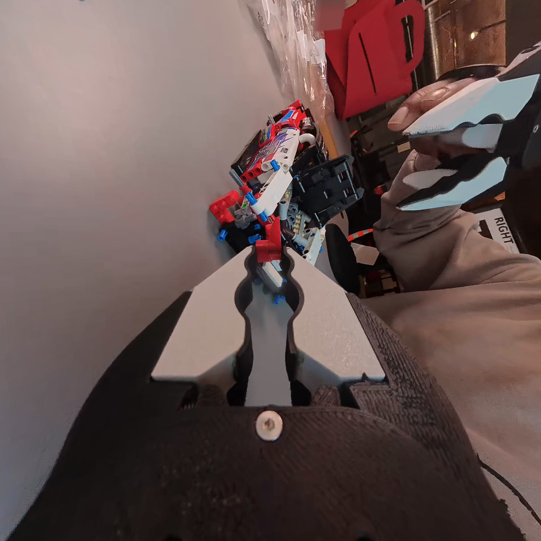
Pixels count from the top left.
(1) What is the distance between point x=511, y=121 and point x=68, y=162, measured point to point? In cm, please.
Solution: 28.2
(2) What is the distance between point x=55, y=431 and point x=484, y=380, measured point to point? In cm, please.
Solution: 37.4
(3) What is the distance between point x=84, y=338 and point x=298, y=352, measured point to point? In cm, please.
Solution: 8.2
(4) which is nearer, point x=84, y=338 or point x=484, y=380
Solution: point x=84, y=338
